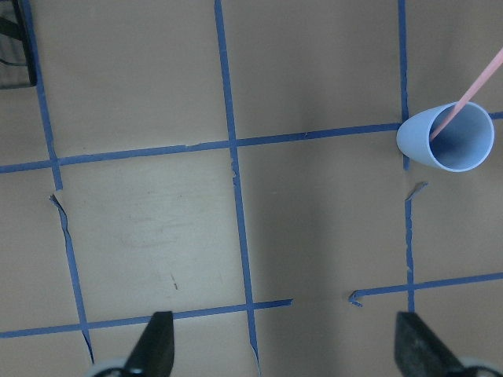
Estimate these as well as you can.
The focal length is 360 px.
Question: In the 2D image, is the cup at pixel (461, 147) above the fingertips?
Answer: Yes.

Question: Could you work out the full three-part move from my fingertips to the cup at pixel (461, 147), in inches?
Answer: The gripper-frame move from the fingertips to the cup at pixel (461, 147) is 9.6 inches to the right, 3.0 inches up and 12.0 inches forward.

